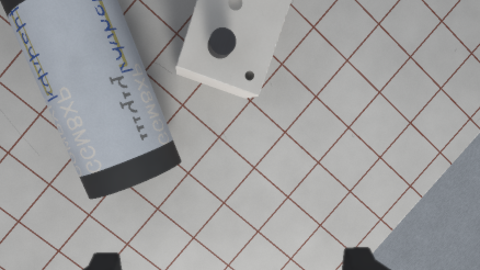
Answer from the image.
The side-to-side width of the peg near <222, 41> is 14mm.
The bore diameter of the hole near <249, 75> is 6mm.
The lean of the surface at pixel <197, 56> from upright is 90 degrees.
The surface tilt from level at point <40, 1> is 11 degrees.
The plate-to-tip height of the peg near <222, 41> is 18mm.
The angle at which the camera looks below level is 82 degrees.
